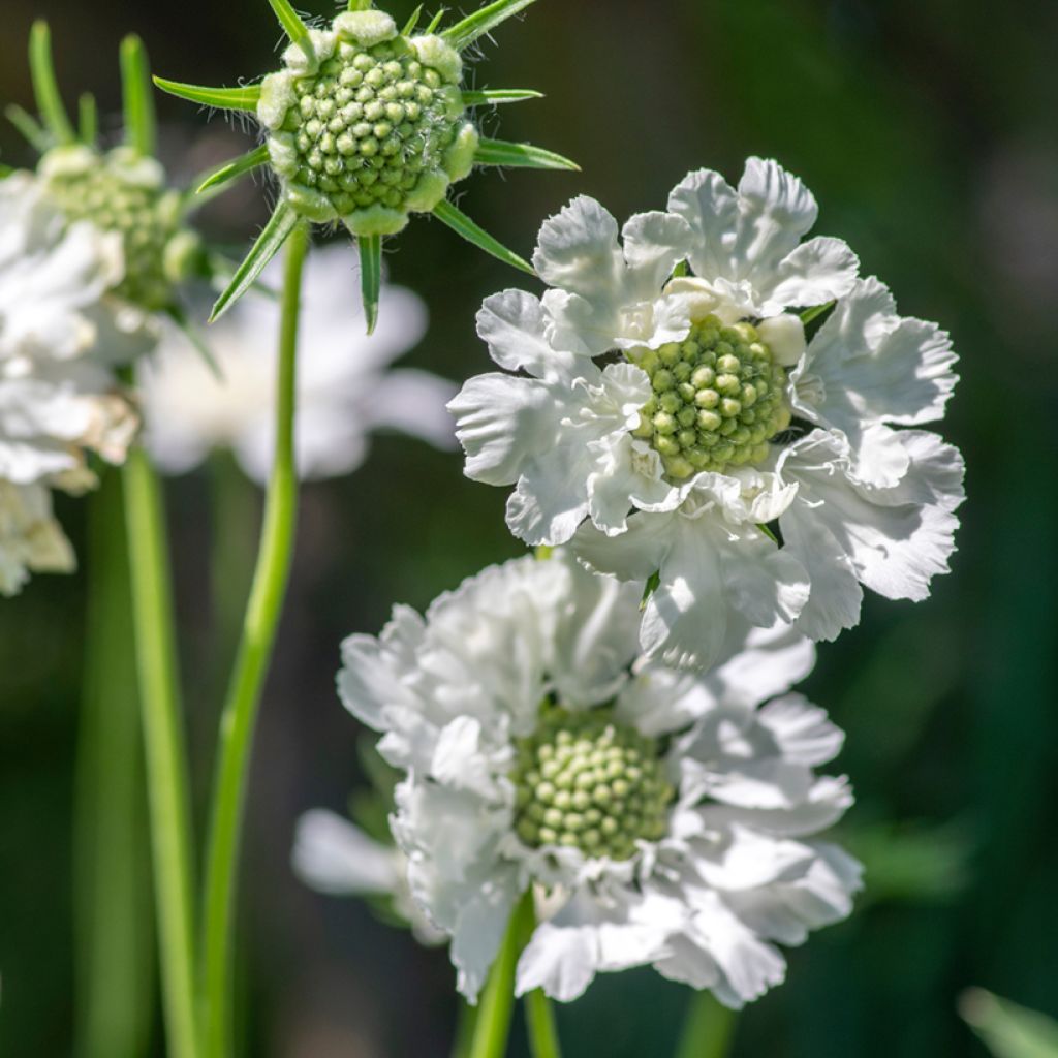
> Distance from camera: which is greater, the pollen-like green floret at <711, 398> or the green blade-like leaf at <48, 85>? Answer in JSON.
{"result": "green blade-like leaf"}
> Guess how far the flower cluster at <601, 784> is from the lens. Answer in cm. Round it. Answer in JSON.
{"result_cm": 24}
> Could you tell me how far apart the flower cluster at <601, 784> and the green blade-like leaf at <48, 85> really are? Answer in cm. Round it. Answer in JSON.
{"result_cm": 11}
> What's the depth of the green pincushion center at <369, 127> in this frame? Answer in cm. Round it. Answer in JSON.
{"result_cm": 22}
